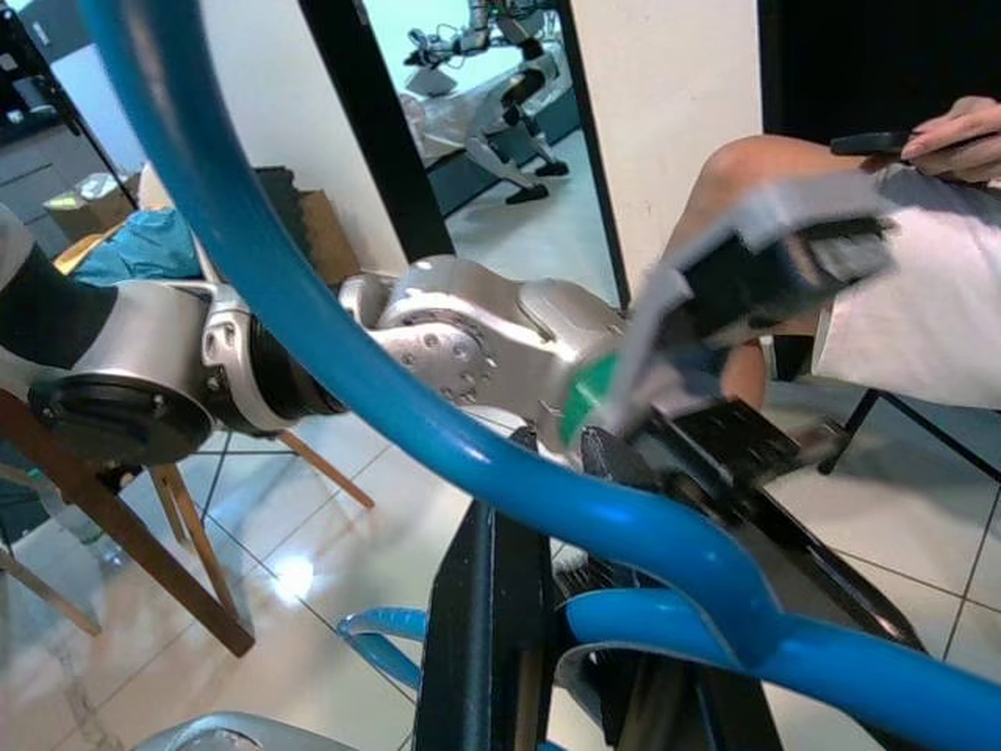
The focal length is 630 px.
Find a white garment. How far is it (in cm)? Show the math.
Pixel: (915, 332)
Edges: (903, 393), (953, 183)
Apparent size = sqrt((953 - 903)**2 + (393 - 183)**2) = 216 px
Actual size ~ 23.1 cm
Distance = focal length * actual size / apparent size = 630 * 23.1 / 216 = 67.4 cm
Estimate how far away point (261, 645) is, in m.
1.239
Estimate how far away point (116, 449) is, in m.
0.266
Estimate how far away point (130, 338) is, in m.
0.250
